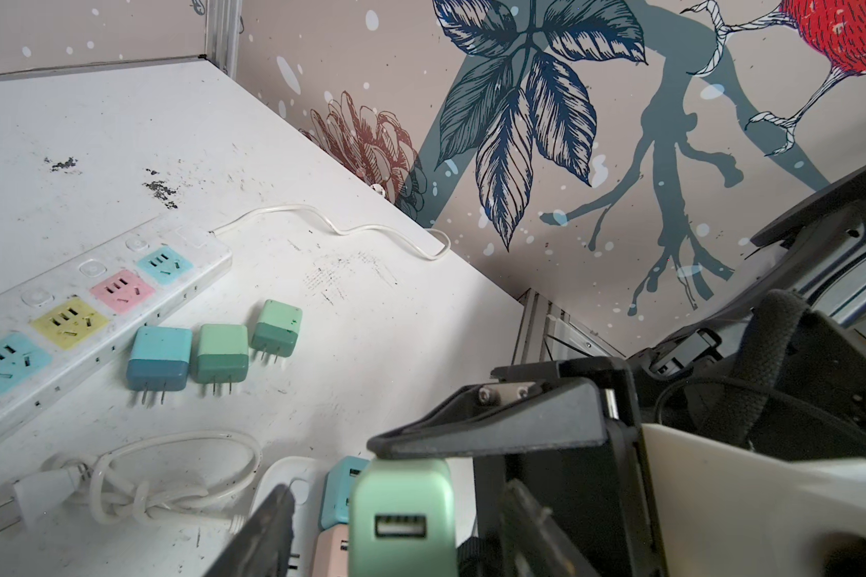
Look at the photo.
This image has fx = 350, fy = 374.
[request] Looking from the camera, where would a wedge on the pale blue socket hub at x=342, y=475 stop it from drifting sideways into the power strip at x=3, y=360, left or right?
[reply] left
[request] To tow the power strip further from the centre of the photo, which side of it should the rope be tied to, right or left?
[reply] left
[request] Would it be wrong to deny that the pale blue socket hub is to the right of the plug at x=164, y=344, from the camera's perspective?
[reply] yes
[request] Using screen coordinates where y increases downward, is the dy needed to move a cursor from the pale blue socket hub to the plug negative or positive?
[reply] negative
